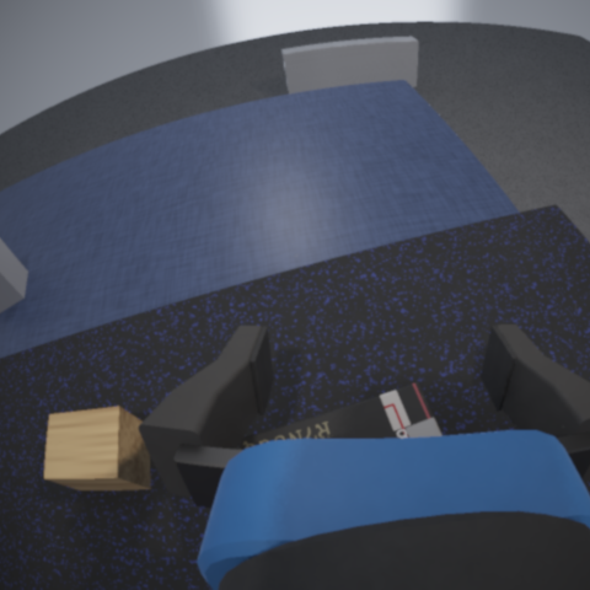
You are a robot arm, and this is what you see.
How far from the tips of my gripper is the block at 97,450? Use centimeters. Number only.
12.6

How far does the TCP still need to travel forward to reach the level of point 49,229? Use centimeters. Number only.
15.2

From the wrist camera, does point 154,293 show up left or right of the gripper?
left

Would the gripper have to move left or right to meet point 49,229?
left

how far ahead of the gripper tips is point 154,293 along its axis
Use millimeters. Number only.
79

